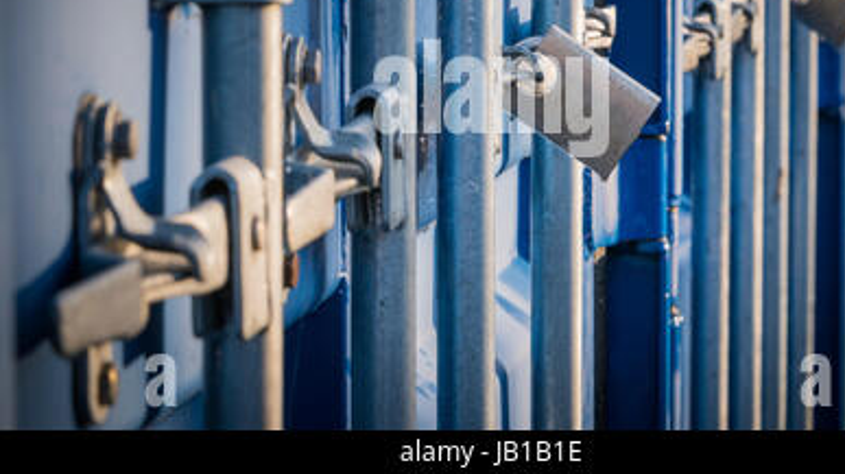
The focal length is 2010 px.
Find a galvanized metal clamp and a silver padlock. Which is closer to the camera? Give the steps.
Galvanized metal clamp: pixel (149, 250), depth ≈ 91.7 cm
Silver padlock: pixel (577, 99), depth ≈ 123.3 cm
Depths: 91.7 < 123.3
Answer: galvanized metal clamp
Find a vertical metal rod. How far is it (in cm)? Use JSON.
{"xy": [468, 191], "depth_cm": 117.2}
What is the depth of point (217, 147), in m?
0.951
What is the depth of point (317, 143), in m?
1.046
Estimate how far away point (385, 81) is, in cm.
108.6
